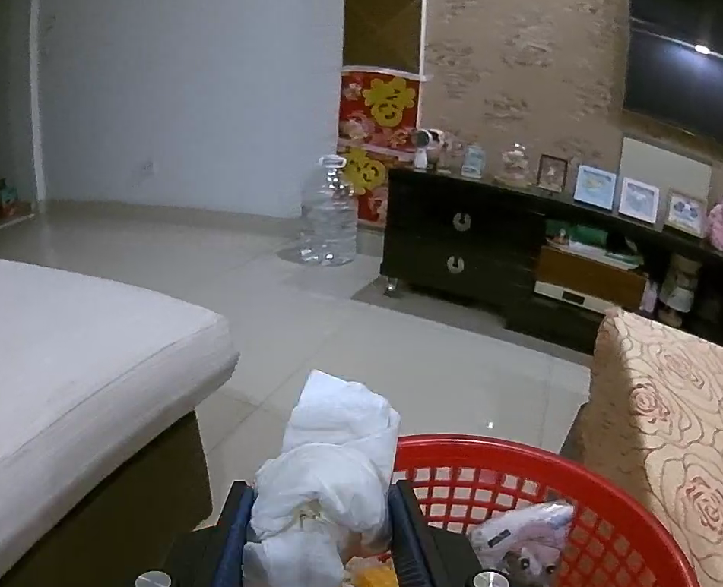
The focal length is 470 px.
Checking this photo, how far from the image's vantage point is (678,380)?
46.2 centimetres

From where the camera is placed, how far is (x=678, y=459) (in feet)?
1.072

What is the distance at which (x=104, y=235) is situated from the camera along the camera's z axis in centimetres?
223.5

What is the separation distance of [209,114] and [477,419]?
1968 mm

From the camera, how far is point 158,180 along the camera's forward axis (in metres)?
2.463

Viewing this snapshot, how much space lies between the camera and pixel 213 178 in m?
2.314

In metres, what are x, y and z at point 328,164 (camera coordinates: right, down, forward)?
(-0.122, -0.526, 1.854)

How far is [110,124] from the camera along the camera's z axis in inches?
96.87

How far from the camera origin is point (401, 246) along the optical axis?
153.7 centimetres

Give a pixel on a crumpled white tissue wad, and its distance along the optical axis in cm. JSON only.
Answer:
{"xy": [325, 478], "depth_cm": 10.3}

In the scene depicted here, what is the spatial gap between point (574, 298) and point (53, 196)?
131.92 inches

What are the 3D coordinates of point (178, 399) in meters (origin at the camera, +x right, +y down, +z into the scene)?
(-0.164, 0.091, 0.391)

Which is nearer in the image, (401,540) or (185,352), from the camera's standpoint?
(401,540)

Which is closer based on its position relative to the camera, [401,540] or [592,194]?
[401,540]

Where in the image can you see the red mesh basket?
[629,538]

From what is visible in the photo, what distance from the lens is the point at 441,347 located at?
4.367 ft

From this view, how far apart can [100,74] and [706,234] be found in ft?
10.180

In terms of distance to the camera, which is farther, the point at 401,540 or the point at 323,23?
the point at 323,23

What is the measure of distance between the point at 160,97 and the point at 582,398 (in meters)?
2.424
